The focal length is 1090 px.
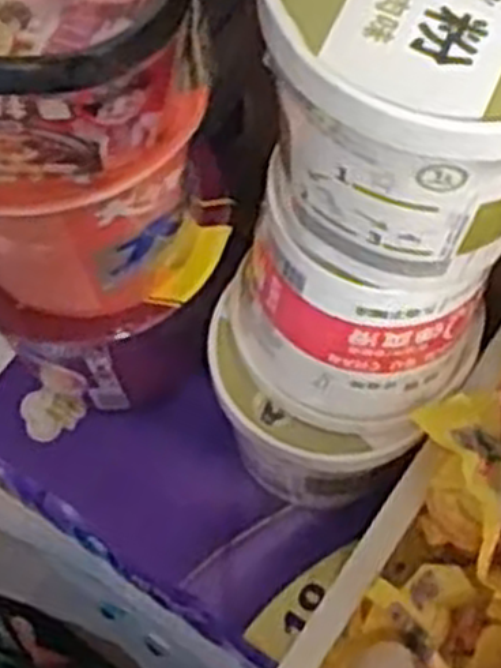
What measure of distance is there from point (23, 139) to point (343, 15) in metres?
0.143

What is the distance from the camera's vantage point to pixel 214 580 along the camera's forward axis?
577mm

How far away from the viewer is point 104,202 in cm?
43.2

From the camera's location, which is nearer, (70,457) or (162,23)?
(162,23)

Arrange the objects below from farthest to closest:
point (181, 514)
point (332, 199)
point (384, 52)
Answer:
point (181, 514)
point (332, 199)
point (384, 52)

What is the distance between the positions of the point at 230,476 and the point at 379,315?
8.03 inches

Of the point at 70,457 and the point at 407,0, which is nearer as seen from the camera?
the point at 407,0

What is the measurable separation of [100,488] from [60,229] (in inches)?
8.15

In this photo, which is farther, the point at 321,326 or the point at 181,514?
the point at 181,514

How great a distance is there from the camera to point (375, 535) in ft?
1.625

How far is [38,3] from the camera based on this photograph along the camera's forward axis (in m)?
0.369

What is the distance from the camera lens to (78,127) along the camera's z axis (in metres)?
0.397

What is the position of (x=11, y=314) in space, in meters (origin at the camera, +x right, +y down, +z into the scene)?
(-0.119, -0.010, 0.538)

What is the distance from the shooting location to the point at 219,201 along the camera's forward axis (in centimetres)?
55.3

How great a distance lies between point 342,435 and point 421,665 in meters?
0.105

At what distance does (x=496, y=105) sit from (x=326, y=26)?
0.052 meters

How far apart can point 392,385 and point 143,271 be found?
4.98 inches

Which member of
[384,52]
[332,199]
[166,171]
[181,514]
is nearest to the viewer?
[384,52]

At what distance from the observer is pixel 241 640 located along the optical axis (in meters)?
0.571

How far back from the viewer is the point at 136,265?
491mm

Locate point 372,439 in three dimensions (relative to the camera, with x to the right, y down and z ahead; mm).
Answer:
(54, 47, 489)

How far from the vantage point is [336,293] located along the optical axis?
1.357 feet

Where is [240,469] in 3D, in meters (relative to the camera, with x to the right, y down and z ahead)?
(-0.006, 0.074, 0.592)
